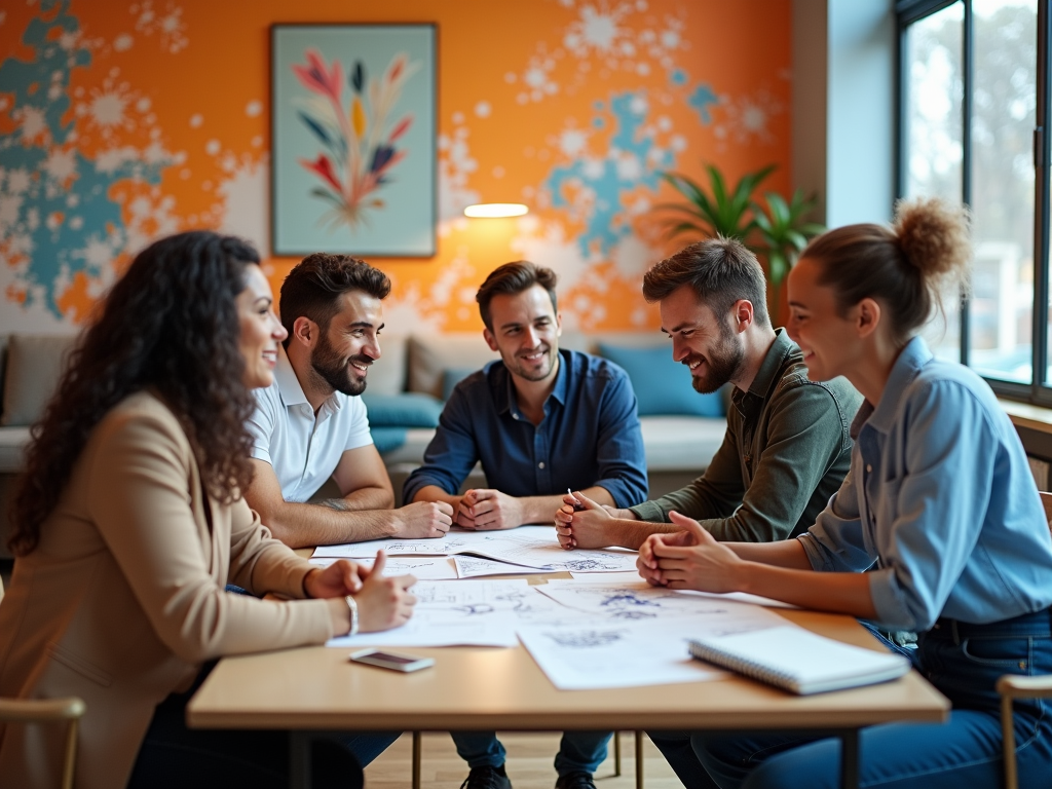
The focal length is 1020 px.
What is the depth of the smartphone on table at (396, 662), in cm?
126.9
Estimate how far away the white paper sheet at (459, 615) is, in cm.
148.5
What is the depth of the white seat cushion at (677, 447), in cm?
447.3
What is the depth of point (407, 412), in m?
4.65
